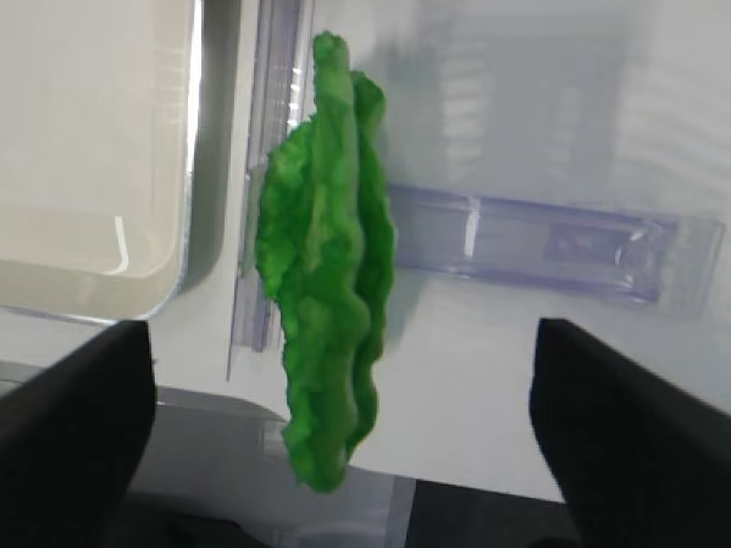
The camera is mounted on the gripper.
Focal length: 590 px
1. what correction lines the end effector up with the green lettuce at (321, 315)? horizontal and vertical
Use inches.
left 0.2; up 0.4
